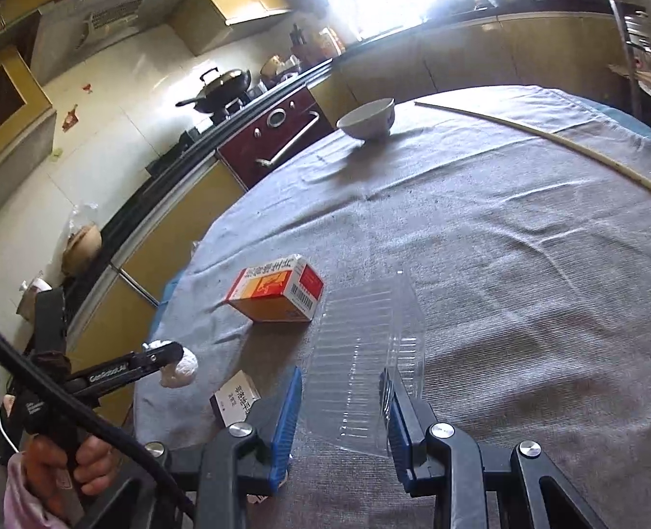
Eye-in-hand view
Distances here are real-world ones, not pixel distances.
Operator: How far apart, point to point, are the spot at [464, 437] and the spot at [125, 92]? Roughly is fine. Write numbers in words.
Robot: one hundred fifty-nine centimetres
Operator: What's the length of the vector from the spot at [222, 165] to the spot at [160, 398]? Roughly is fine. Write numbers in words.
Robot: sixty-six centimetres
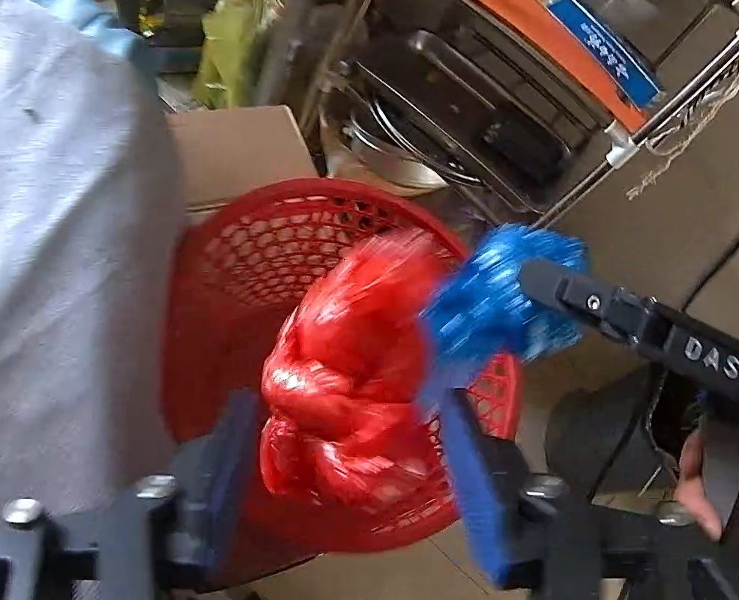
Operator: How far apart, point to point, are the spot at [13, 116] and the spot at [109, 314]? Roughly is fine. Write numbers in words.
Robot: fourteen centimetres
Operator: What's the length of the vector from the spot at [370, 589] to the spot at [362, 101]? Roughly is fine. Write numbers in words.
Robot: seventy-nine centimetres
